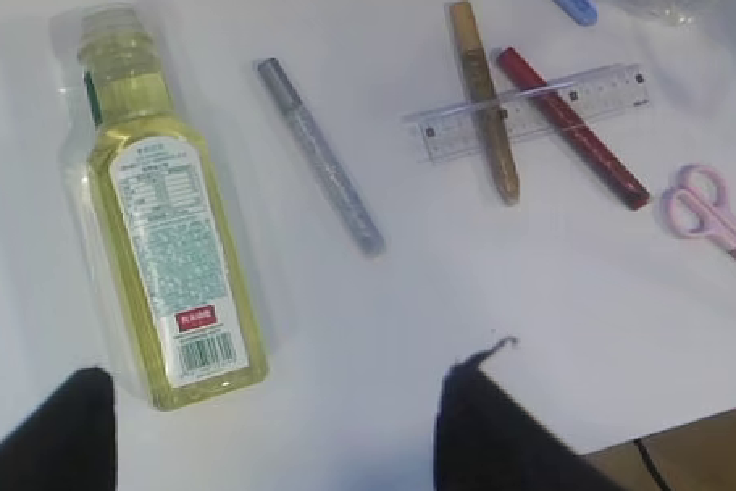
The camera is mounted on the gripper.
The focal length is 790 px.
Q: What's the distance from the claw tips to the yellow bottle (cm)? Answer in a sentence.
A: The gap is 25.8 cm.
